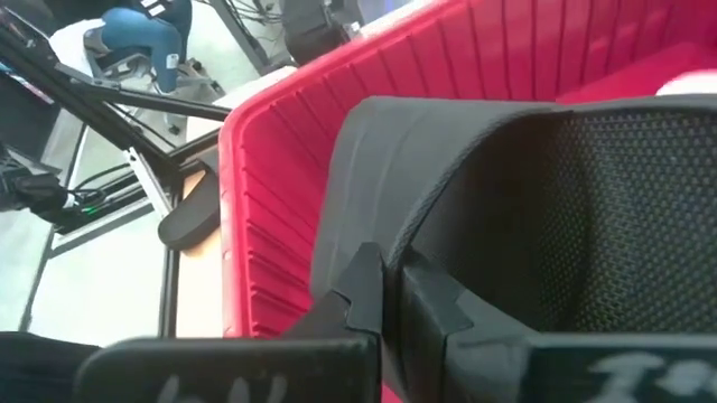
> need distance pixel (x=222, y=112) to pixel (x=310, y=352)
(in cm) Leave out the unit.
64.0
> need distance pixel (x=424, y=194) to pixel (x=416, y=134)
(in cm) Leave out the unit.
2.7
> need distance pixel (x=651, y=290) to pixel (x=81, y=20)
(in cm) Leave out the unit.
240.2
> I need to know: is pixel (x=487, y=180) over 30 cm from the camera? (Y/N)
N
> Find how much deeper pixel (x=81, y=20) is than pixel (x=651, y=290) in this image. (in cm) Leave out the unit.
167.5
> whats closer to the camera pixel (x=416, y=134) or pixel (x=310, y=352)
pixel (x=310, y=352)
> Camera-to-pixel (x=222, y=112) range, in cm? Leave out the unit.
61.3
